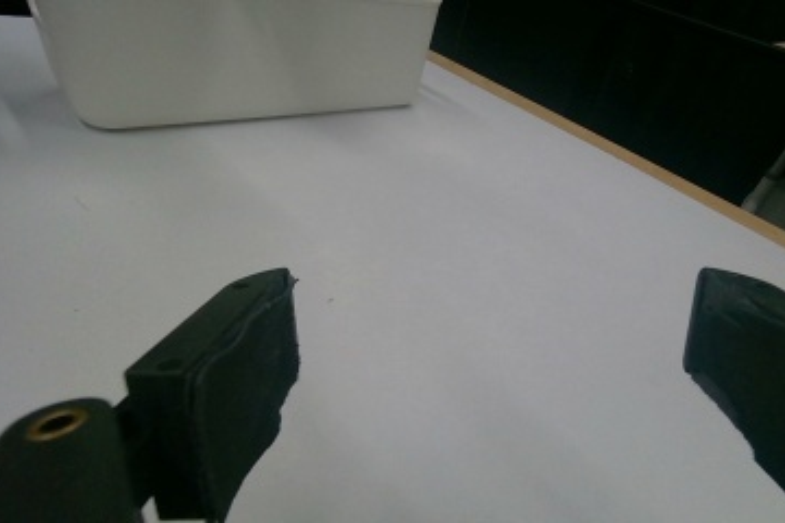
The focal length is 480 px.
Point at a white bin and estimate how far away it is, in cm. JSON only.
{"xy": [164, 62], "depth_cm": 29.1}
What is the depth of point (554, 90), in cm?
156.6
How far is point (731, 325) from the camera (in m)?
0.084
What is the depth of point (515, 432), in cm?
19.1
